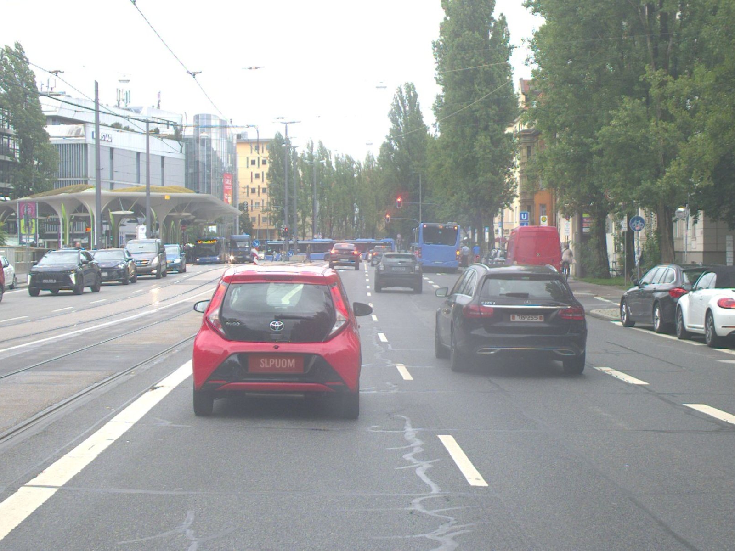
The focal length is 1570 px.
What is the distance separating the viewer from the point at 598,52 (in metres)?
62.4

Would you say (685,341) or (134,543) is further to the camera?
(685,341)

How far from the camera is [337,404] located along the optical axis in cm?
1475

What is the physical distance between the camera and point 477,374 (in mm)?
20450

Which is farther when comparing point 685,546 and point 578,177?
point 578,177

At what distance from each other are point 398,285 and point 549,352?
3916 centimetres

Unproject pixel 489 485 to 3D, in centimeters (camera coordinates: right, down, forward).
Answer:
(84, 144, 1085)

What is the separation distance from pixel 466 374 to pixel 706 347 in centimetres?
906

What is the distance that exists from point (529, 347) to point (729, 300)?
31.4 feet

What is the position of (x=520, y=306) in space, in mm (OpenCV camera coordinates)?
(1973, 390, 20325)

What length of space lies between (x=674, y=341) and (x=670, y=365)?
7016mm

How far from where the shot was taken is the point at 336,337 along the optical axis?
1440 centimetres

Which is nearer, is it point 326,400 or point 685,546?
point 685,546

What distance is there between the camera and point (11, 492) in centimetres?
998

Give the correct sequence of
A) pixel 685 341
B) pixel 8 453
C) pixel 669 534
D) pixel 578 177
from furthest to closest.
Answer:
1. pixel 578 177
2. pixel 685 341
3. pixel 8 453
4. pixel 669 534

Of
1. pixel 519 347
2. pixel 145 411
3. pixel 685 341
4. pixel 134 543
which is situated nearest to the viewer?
pixel 134 543

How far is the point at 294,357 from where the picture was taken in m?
14.4

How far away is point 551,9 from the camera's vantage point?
69957mm

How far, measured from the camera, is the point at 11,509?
30.8ft

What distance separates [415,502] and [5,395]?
26.7 feet

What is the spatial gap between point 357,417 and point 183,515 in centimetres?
538

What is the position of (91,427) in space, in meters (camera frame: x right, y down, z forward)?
(-2.44, 1.33, 13.85)

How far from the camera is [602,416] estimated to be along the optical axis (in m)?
15.8
